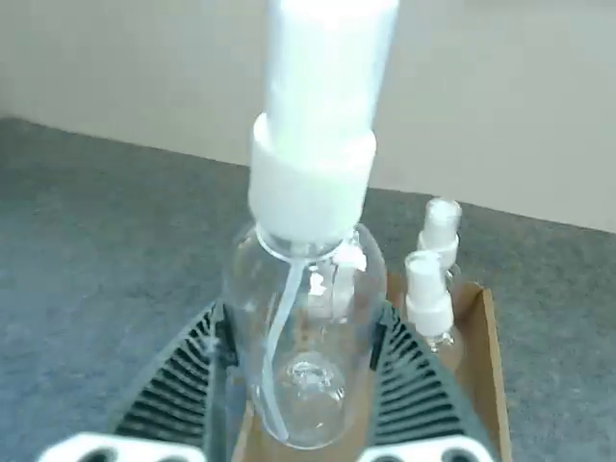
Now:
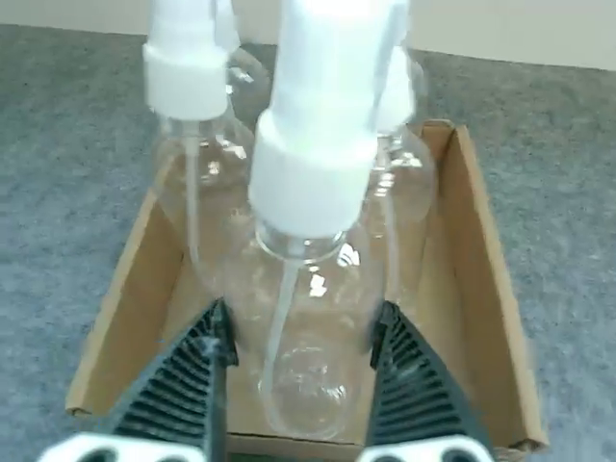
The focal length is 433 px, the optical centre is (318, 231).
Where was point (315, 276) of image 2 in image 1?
moved
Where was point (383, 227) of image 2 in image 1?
hidden
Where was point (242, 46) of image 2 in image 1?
hidden
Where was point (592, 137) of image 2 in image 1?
[589, 292]
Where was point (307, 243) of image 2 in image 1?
moved
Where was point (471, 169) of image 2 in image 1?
[489, 323]
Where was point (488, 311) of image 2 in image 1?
[492, 428]
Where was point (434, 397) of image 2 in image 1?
on the gripper
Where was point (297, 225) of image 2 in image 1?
moved
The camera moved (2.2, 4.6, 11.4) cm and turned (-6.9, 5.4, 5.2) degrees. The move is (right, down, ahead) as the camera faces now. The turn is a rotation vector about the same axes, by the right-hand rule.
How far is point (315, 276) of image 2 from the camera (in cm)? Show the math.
Match in image 1: it moved, so can't triangulate
Depth by eye ~ 9.4 cm
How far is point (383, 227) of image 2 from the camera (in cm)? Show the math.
Match in image 1: hidden, so can't triangulate
Depth by eye ~ 14.7 cm
